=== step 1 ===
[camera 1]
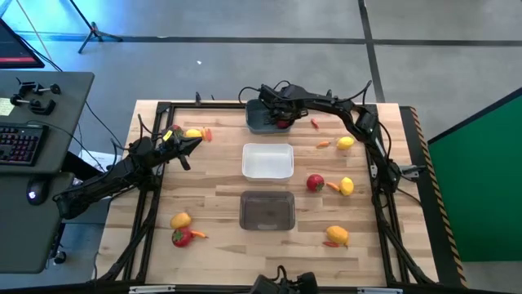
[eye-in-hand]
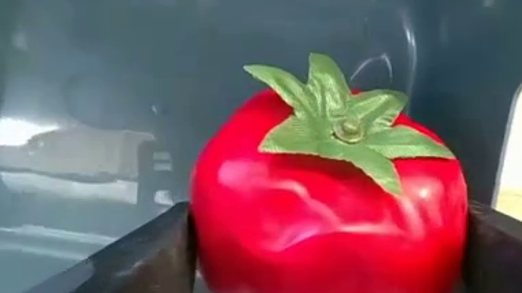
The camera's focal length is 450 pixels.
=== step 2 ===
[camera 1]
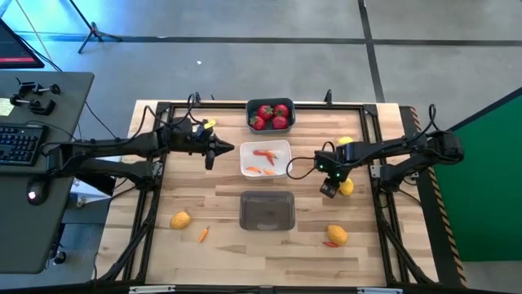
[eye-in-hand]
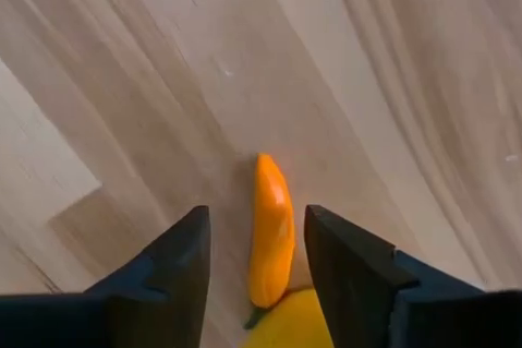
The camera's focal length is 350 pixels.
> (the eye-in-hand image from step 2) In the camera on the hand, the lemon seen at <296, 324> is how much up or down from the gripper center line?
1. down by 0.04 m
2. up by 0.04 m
1.
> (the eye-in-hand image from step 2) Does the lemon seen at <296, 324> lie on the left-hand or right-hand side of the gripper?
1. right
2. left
1.
